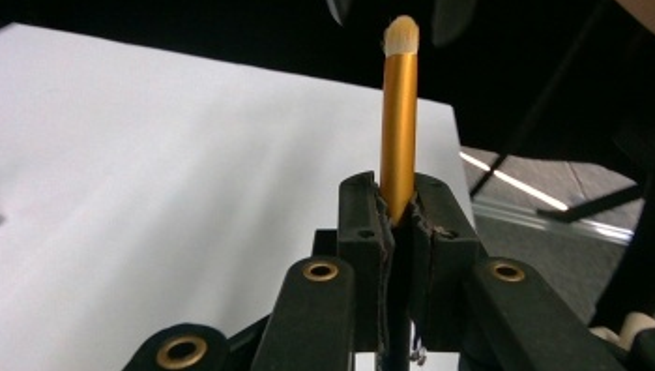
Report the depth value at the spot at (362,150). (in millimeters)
377 mm.

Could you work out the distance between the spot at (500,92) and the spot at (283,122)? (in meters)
0.974 m.

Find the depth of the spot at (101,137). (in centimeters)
34.2 cm.

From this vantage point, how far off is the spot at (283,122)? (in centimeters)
39.4 cm.

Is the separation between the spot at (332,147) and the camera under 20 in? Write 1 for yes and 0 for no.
1

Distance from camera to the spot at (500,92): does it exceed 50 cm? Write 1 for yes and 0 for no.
1

